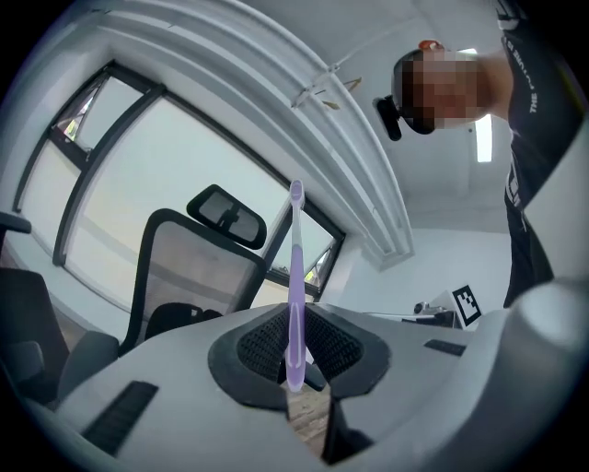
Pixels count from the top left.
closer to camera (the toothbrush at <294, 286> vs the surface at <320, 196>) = the toothbrush at <294, 286>
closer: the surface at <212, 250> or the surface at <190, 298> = the surface at <190, 298>
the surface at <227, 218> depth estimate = 0.575 meters
